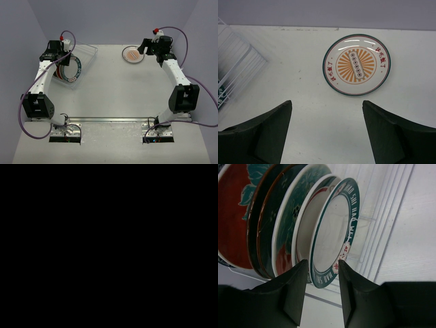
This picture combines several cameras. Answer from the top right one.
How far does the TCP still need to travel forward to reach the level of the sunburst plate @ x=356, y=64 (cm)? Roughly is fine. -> around 23 cm
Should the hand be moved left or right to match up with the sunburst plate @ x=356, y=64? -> right
